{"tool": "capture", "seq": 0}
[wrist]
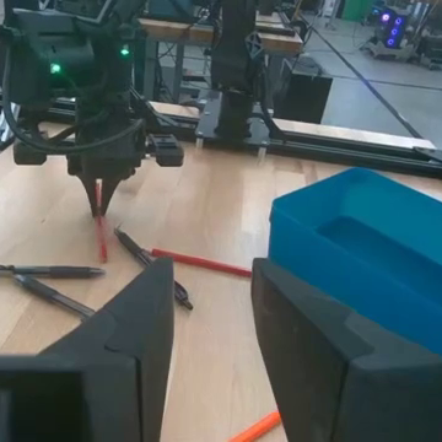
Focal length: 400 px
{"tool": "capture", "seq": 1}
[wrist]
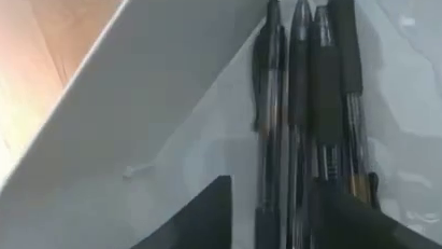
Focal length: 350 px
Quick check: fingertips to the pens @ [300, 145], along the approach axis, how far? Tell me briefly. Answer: Close to 4.3 centimetres.
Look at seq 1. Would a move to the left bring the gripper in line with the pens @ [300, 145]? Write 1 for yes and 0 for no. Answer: 0
